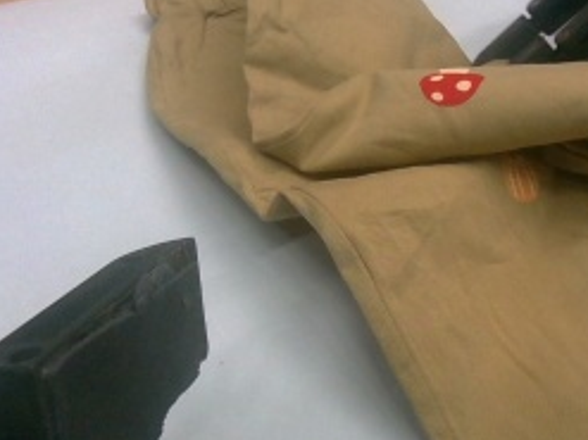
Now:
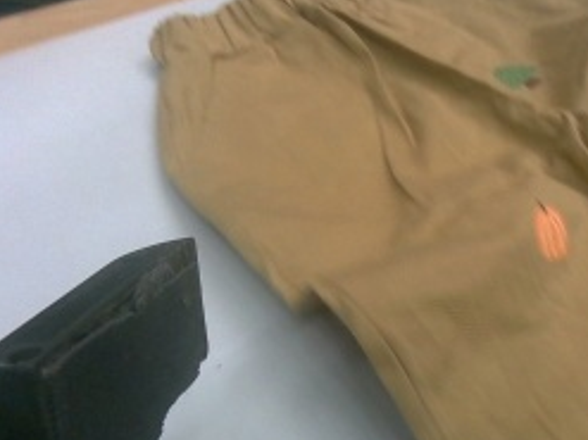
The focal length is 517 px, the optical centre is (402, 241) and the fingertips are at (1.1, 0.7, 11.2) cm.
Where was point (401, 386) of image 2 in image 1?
[364, 285]
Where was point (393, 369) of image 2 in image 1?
[358, 270]
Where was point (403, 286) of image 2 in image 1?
[370, 197]
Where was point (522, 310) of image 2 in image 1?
[487, 239]
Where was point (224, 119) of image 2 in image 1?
[212, 66]
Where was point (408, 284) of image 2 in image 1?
[375, 195]
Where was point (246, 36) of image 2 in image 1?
out of view
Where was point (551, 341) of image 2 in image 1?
[515, 272]
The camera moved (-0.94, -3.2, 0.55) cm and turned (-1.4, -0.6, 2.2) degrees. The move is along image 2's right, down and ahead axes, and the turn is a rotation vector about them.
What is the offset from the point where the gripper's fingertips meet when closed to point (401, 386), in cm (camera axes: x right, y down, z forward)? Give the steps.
Same point in image 1: (364, 285)
Lens distortion: small
With the camera's turn undone = (364, 285) rotated by (1.4, 0.6, -2.2) degrees = (371, 274)
Shift in y = 274 - 386 = -112 px
Pixels from centre = 274 - 241 = 33 px
Depth = (focal length · move down - pixels from centre · move ahead) / shift = (517 · (-3.2) - 33 · 0.55) / (-112) = (-1654.4 - 18.15) / (-112) = -1672.55 / (-112) = 14.9 cm
Right of the camera = (x - centre x) · depth / focal length = (401 - 402) · 14.9 / 517 = 0.0 cm
Down from the camera = (y - centre y) · depth / focal length = (386 - 241) · 14.9 / 517 = 4.2 cm
Offset = (right, down, depth) - fingertips = (0.0, 4.2, 14.9) - (1.1, 0.7, 11.2) = (-1.1, 3.5, 3.7) cm
If I closed now, would that point be between the fingertips? no
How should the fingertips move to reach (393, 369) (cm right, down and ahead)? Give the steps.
Same point in image 1: (358, 270)
Lens distortion: small
With the camera's turn undone = (358, 270) rotated by (1.4, 0.6, -2.2) degrees = (364, 259)
Shift in y = 259 - 369 = -110 px
Pixels from centre = 259 - 241 = 18 px
Depth = (focal length · move down - pixels from centre · move ahead) / shift = (517 · (-3.2) - 18 · 0.55) / (-110) = (-1654.4 - 9.9) / (-110) = -1664.3 / (-110) = 15.1 cm
Right of the camera = (x - centre x) · depth / focal length = (393 - 402) · 15.1 / 517 = -0.3 cm
Down from the camera = (y - centre y) · depth / focal length = (369 - 241) · 15.1 / 517 = 3.7 cm
Offset = (right, down, depth) - fingertips = (-0.3, 3.7, 15.1) - (1.1, 0.7, 11.2) = (-1.4, 3.0, 3.9) cm
If I closed now, would that point be between the fingertips? no
